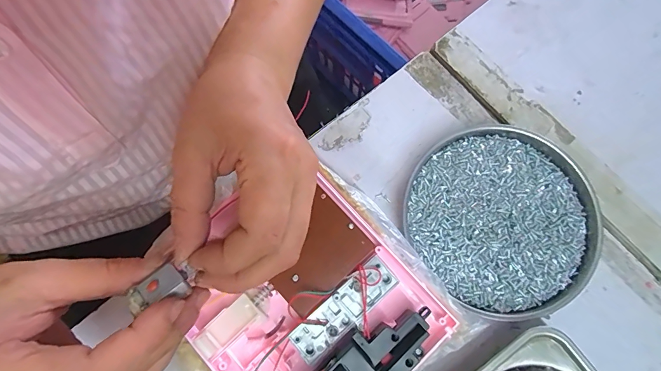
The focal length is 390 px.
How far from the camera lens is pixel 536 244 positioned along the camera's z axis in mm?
284

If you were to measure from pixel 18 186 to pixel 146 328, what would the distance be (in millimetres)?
117

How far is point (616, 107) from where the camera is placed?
312mm

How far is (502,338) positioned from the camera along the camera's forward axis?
279mm

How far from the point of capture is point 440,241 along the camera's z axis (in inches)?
11.20

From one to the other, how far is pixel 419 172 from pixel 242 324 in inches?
6.50

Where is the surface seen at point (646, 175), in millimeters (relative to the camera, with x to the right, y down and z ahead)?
(241, -8, 296)

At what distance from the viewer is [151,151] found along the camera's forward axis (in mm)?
266

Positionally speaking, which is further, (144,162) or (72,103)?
(144,162)

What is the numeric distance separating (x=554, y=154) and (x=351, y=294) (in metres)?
0.185

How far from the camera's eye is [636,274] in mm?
287

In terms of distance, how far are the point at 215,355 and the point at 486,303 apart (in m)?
0.186

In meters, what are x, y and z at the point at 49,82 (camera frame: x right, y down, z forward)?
(-0.142, -0.052, 0.197)

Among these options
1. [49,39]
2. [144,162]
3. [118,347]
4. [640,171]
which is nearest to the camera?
[118,347]

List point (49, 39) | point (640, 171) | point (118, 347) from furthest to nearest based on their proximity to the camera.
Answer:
point (640, 171)
point (49, 39)
point (118, 347)

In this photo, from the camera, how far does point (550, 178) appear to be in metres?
0.292

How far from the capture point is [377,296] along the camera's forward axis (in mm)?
254

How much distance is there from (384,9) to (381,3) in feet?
0.057

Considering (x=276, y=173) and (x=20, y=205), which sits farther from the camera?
(x=20, y=205)

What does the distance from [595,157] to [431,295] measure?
0.176 m

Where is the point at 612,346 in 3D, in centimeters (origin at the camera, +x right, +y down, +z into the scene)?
(20.1, 11.5, 27.8)

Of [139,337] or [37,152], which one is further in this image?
[37,152]

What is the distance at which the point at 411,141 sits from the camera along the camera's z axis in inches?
12.46
